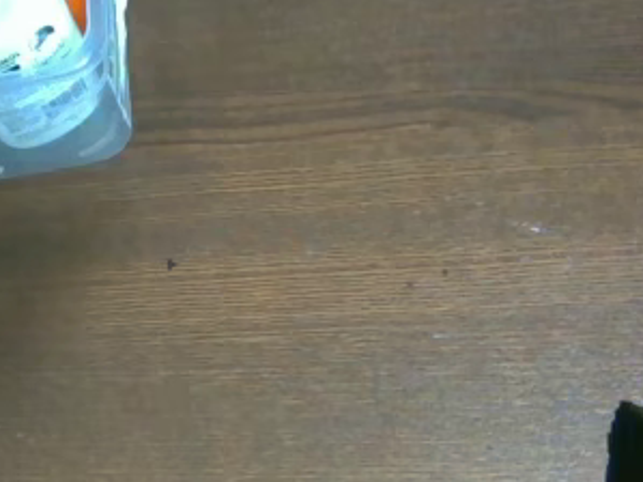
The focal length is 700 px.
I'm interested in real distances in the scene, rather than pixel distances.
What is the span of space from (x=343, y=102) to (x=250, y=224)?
0.084 meters

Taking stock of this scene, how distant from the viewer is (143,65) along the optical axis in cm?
37.8

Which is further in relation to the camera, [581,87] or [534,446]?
[581,87]

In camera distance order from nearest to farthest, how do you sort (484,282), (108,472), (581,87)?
(108,472) → (484,282) → (581,87)

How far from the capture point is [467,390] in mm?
328

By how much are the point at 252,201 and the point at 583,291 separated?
0.527 feet

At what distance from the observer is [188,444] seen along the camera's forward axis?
316mm

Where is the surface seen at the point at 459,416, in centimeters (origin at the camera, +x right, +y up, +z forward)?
(5.9, -7.7, 32.5)

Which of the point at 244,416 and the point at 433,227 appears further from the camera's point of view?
the point at 433,227

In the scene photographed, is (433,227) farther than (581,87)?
No

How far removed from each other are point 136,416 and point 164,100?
167 mm

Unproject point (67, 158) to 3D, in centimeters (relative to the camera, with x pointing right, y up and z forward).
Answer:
(-13.2, 4.3, 34.7)

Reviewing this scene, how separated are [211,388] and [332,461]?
0.062m

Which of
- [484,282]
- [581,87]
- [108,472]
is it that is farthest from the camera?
[581,87]

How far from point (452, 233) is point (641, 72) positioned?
0.135 meters

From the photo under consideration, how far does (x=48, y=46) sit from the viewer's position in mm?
290

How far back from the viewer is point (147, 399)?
32.2cm

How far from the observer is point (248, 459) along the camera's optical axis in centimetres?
31.5

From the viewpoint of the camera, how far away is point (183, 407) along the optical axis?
0.321 meters

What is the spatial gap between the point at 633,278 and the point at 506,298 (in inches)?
2.30

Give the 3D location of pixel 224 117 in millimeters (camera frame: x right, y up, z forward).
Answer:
(-53, 66, 369)

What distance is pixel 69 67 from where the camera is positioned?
0.864ft

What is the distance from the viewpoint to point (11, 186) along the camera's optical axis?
1.162 ft
